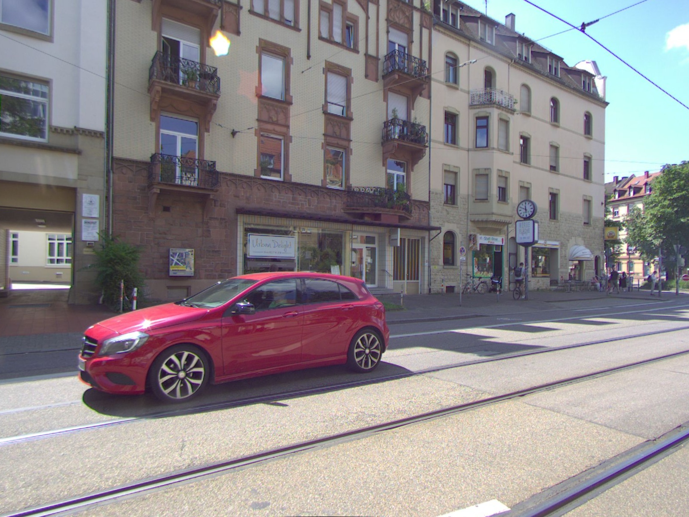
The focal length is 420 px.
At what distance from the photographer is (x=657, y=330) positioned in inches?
430

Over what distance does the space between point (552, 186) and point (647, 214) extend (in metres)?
24.3

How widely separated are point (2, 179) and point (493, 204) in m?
24.1

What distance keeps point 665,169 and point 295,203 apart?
4821 cm

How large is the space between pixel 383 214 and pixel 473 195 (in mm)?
8006

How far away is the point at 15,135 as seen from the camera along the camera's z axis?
13523 mm

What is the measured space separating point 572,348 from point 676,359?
1.52 m

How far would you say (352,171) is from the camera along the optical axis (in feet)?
70.4

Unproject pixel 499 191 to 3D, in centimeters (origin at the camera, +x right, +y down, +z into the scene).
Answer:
(989, -407, 2746)

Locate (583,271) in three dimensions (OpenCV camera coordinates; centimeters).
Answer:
(1939, 100, 3515)

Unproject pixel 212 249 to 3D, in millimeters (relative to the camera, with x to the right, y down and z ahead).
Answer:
(-5394, -362, 17172)

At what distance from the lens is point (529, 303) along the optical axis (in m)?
20.0

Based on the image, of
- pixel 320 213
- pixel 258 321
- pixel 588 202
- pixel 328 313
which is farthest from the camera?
pixel 588 202

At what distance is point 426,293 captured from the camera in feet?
73.0

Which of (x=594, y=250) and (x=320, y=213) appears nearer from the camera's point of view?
(x=320, y=213)

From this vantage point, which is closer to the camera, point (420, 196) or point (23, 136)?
point (23, 136)

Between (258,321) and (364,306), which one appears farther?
(364,306)

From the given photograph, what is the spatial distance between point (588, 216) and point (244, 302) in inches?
1475

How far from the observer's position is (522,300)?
69.1 ft

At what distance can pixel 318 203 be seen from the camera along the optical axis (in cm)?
2024

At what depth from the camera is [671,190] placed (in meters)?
46.4

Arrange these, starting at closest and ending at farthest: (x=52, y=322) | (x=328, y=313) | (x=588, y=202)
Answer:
(x=328, y=313), (x=52, y=322), (x=588, y=202)

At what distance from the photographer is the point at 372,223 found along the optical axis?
72.8 ft
